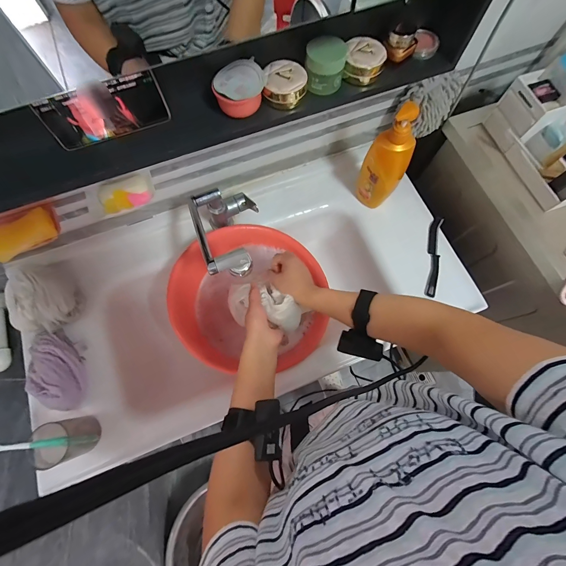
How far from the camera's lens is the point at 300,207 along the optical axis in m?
0.80

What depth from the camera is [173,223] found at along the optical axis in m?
0.75

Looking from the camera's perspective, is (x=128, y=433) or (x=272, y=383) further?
(x=128, y=433)

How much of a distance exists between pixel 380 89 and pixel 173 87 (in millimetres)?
361

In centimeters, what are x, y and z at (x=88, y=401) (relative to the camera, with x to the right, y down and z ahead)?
(-41.3, 25.2, 60.5)

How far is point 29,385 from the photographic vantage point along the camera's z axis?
0.58 meters

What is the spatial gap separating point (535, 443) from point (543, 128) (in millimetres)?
667

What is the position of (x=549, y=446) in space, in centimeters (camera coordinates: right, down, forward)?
(18.0, 11.1, 19.2)

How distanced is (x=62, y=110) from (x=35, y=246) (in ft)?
0.85

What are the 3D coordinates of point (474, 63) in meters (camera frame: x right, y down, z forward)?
(0.384, -0.439, 0.569)

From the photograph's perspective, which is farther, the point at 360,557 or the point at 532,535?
the point at 360,557

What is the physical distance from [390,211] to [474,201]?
18.8 cm

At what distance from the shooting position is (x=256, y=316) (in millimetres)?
481

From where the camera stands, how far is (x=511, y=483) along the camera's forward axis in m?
0.19

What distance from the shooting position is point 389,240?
0.74 metres

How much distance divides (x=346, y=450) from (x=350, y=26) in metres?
0.62

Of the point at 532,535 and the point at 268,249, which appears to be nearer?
the point at 532,535

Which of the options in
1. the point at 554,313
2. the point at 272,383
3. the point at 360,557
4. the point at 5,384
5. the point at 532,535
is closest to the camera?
the point at 532,535

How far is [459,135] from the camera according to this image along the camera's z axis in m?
0.66

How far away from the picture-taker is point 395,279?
724 mm

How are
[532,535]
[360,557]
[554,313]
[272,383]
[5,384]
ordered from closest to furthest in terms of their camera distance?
[532,535], [360,557], [272,383], [554,313], [5,384]

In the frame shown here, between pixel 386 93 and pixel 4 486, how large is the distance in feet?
4.15

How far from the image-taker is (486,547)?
0.543 feet
